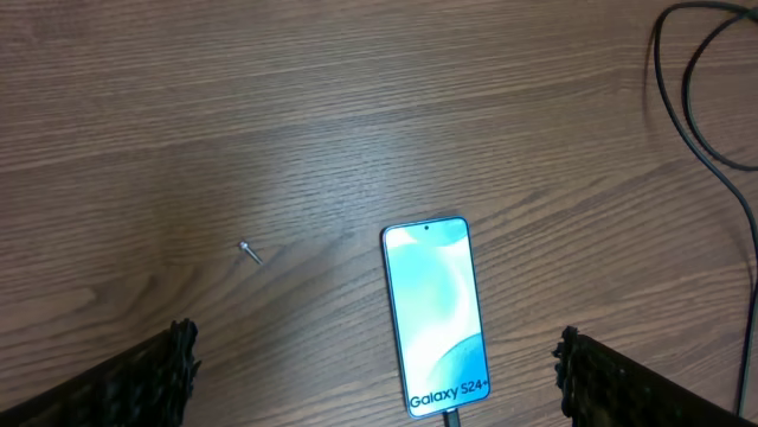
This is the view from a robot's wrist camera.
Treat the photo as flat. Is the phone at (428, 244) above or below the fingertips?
above
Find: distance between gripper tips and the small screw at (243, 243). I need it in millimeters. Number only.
220
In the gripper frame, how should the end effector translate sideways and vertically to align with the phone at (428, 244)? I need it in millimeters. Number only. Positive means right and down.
40, 90
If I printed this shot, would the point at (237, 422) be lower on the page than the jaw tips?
yes
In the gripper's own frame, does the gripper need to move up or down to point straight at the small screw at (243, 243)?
down
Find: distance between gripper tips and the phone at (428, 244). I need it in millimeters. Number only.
225
